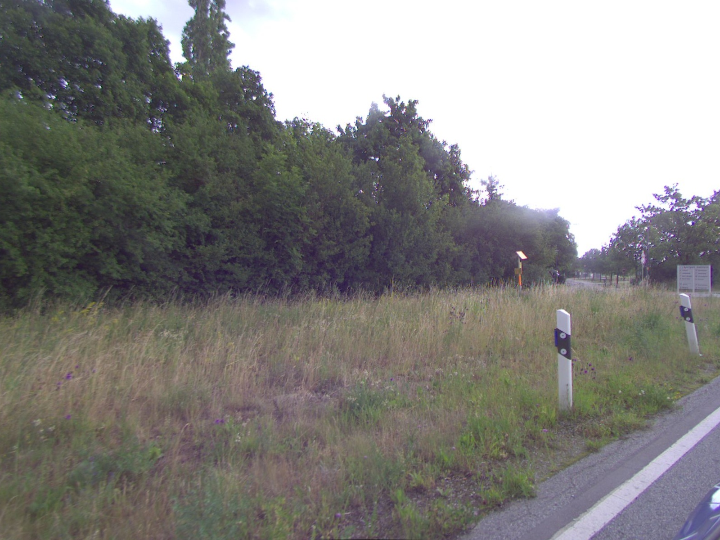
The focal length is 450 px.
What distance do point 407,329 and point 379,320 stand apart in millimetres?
796

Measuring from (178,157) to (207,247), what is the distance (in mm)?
3171

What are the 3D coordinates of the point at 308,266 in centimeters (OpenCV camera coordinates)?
(-168, -12, 1474)

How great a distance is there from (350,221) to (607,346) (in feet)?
37.3

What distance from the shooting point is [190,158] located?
1276 centimetres

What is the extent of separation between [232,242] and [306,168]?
3792 millimetres

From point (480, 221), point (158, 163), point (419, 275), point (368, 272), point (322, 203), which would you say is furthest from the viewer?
point (480, 221)

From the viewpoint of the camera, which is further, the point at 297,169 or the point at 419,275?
the point at 419,275

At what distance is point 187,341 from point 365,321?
3316mm

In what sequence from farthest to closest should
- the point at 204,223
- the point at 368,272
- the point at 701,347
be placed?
the point at 368,272 → the point at 204,223 → the point at 701,347

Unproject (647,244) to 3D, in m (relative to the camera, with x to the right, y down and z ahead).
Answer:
(30.51, -2.61, 46.78)

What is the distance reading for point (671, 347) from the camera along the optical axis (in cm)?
776

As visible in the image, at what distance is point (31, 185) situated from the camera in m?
8.74

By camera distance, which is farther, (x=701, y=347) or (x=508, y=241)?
(x=508, y=241)

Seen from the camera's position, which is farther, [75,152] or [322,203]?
[322,203]

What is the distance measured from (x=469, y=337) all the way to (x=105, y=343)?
626 centimetres

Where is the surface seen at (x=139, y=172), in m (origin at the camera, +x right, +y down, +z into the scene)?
(-5.18, -2.20, 10.60)

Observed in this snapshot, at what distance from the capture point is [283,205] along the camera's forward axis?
1529 cm

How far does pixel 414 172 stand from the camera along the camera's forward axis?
16.0 metres

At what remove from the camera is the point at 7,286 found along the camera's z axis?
36.5 feet

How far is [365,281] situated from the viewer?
16.3 metres

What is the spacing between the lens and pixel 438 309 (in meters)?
10.4

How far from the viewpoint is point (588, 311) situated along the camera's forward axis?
12532 mm
